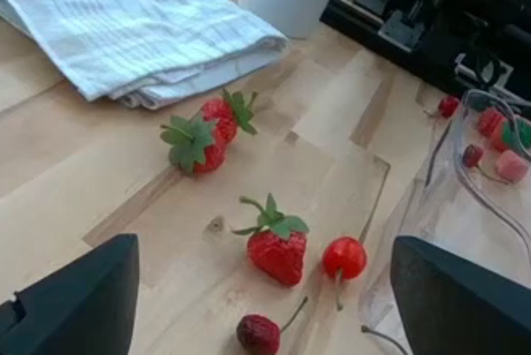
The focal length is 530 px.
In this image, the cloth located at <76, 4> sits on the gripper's left.
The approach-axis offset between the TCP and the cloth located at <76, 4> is 317mm.
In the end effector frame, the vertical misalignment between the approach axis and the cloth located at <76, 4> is 39mm up.
